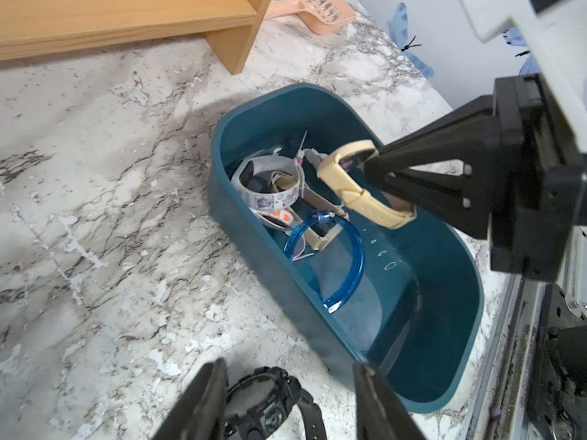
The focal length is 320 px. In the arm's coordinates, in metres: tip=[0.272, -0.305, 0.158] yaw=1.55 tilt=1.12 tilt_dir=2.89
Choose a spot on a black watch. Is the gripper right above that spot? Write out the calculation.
Black watch: pixel (265, 393)
Going straight down, the gripper lands at: (190, 405)
Error right in the picture ≈ 0.034 m
Error up in the picture ≈ 0.004 m
Picture right, in the arm's axes = (cos(yaw), sin(yaw)) = (cos(1.55), sin(1.55)) = (0.021, 1.000)
Picture up, in the arm's axes = (-sin(yaw), cos(yaw)) = (-1.000, 0.021)
Move = error right × picture right + error up × picture up = 0.034 × (0.021, 1.000) + 0.004 × (-1.000, 0.021) = (-0.003, 0.034) m
Goal = tip + move = (0.272, -0.305) + (-0.003, 0.034) = (0.269, -0.271) m
Length of the move = √((-0.003)² + 0.034²) = 0.034 m
Lined up (within 0.02 m)? 0.034 ≥ 0.02, so no
